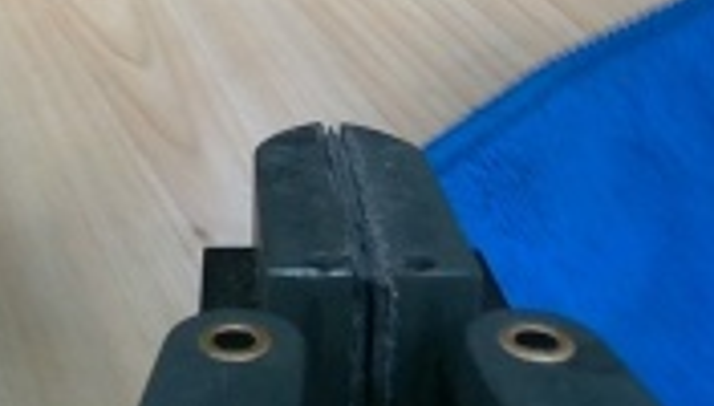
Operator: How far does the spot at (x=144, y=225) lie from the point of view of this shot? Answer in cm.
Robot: 23.1
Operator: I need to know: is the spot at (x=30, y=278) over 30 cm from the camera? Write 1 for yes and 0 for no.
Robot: 0
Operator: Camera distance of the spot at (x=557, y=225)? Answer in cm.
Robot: 23.6
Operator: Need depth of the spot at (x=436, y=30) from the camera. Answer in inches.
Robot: 11.2
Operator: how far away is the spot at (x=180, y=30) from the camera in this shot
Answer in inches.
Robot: 10.9
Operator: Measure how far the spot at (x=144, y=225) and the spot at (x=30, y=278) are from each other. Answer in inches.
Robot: 1.3
